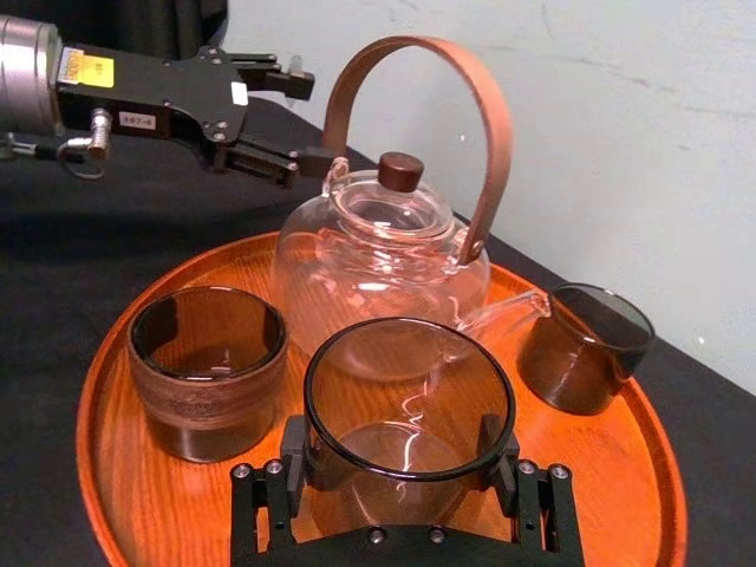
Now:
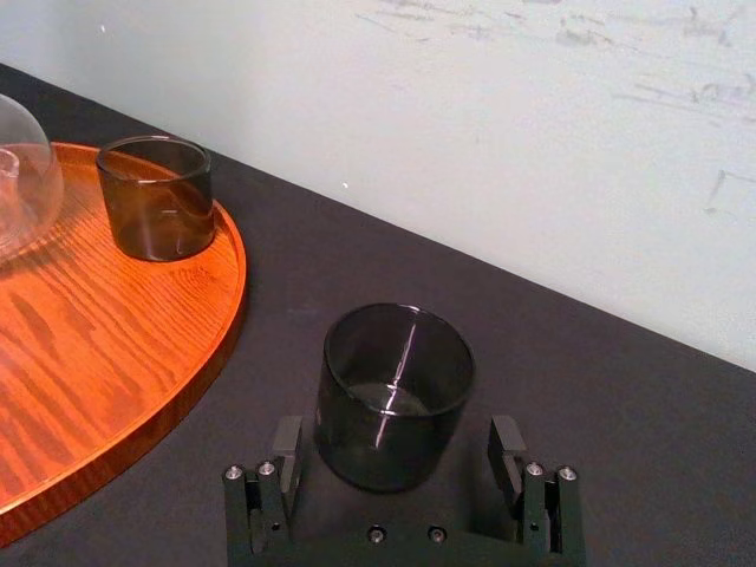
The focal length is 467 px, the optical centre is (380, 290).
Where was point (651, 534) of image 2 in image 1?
out of view
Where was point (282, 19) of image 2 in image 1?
[690, 168]
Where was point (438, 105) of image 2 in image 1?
out of view
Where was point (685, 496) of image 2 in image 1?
out of view
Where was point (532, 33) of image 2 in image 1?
out of view
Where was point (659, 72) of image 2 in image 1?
out of view
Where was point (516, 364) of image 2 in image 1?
out of view
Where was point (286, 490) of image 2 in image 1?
on the gripper
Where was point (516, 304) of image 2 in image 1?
out of view
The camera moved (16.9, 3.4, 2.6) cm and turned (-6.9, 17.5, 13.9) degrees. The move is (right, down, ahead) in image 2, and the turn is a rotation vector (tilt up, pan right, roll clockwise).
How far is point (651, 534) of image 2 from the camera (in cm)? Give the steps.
In image 1: out of view, so can't triangulate
Depth by eye: about 21.4 cm
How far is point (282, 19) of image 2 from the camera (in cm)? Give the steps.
In image 1: (690, 168)
Lens distortion: small
Without the rotation = (690, 168) rotated by (6.9, -17.5, -13.9) degrees = (485, 76)
Disparity in x = 485 - 282 = 203 px
Pixels from centre = 485 - 380 = 105 px
Depth = (focal length * move right - pixels from centre * move ahead) / disparity = (467 * 16.9 - 105 * 2.6) / 203 = (7892.3 - 273) / 203 = 7619.3 / 203 = 37.5 cm
